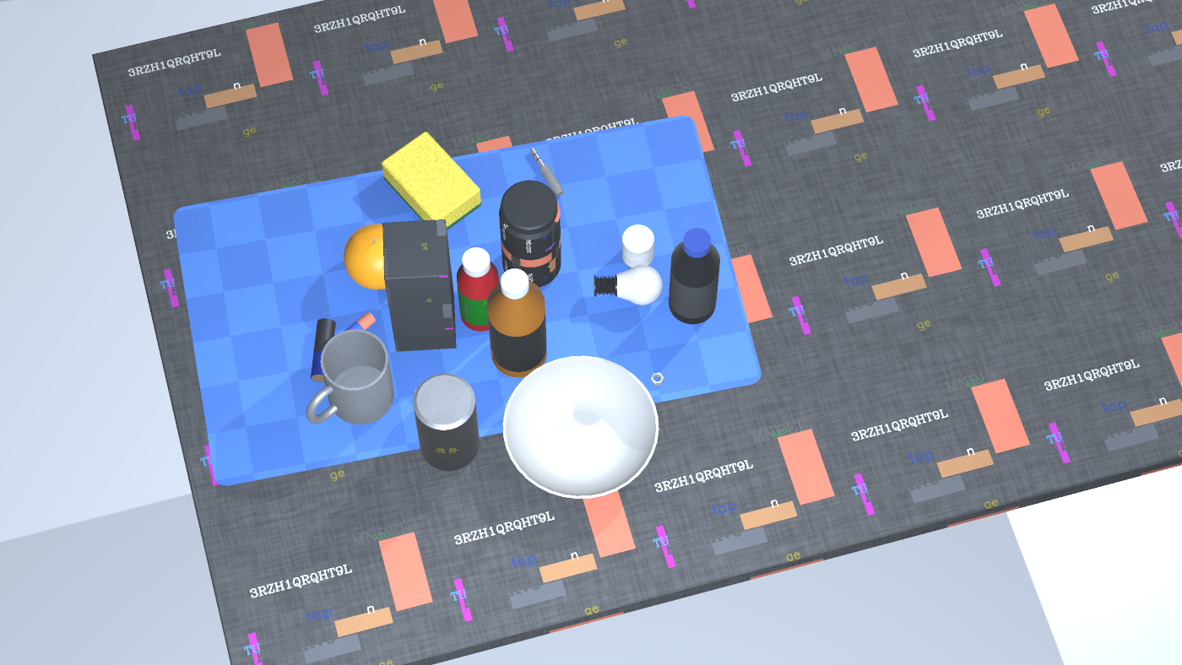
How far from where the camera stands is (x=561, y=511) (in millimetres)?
2753

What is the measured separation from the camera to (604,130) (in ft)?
9.72

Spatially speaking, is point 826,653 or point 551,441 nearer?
point 551,441

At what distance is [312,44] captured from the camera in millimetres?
3015

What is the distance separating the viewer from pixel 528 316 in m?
2.71

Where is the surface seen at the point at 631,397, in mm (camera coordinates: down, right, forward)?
(71, 44, 2786)

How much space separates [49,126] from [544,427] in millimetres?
1473

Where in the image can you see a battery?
[320, 342]

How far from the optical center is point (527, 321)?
2.71m

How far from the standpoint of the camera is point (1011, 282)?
9.432 feet

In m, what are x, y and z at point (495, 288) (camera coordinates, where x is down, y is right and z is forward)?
(-0.048, -0.103, 2.723)

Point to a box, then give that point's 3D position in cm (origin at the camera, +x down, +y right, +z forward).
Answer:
[419, 284], at (-5.1, -18.3, 269.1)

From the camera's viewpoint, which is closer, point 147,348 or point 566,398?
point 566,398

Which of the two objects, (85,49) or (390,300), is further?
(85,49)

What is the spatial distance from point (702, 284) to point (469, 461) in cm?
32.0

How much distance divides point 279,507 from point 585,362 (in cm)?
37.2

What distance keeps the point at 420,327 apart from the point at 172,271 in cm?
31.3

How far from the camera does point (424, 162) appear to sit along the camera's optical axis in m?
2.90

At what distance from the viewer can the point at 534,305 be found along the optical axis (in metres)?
2.71
